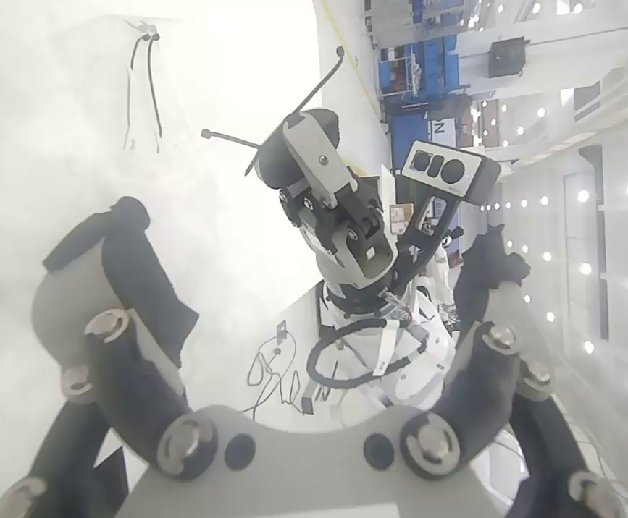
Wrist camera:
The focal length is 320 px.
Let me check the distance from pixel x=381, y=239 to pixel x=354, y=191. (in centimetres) 4.1 centimetres
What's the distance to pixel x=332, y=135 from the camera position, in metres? 0.188 metres
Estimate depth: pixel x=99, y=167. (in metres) 0.213 metres
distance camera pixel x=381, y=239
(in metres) 0.211 metres
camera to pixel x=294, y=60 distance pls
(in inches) 21.4 inches
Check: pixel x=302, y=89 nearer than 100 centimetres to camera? Yep
